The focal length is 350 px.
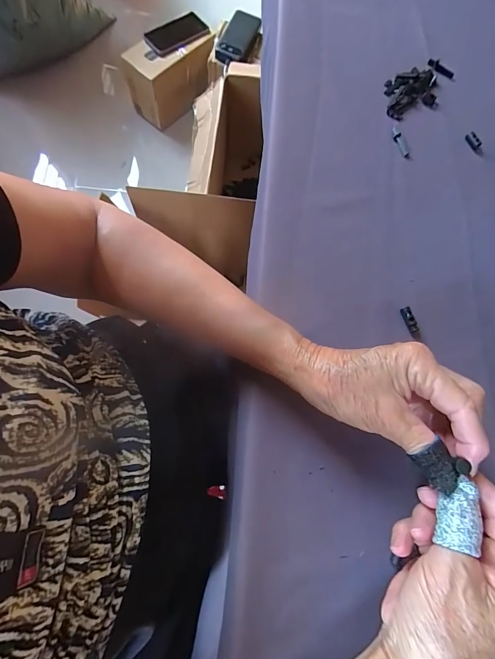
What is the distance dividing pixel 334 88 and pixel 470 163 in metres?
0.179

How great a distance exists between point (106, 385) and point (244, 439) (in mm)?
123

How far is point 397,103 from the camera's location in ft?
1.329

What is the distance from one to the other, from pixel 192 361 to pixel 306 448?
0.174 meters

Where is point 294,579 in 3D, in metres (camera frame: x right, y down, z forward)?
(0.036, 0.192, 0.266)

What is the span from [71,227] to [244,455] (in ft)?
0.746

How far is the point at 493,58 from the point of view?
435 mm

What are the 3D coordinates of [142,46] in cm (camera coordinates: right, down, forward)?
(-28.0, -75.1, 91.6)

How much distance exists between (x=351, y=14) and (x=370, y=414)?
512 millimetres

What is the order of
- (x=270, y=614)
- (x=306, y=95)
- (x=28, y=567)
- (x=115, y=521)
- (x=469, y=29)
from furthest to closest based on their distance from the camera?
(x=469, y=29) → (x=306, y=95) → (x=270, y=614) → (x=115, y=521) → (x=28, y=567)

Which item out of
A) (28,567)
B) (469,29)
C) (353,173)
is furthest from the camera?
(469,29)

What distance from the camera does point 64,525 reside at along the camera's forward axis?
0.198m

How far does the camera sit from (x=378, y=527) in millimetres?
277

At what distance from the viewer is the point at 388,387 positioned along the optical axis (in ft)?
0.740

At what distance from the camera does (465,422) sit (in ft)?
0.693

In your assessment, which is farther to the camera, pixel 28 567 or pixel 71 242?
pixel 71 242

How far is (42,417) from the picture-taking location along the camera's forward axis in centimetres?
19.6

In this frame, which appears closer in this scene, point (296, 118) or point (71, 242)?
point (71, 242)

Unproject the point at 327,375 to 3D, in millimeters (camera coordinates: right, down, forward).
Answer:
(55, 32, 236)

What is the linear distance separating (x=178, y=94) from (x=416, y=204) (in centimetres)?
84.6

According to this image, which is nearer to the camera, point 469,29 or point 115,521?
point 115,521

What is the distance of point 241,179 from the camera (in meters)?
0.990

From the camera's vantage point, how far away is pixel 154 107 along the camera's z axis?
97.3 cm
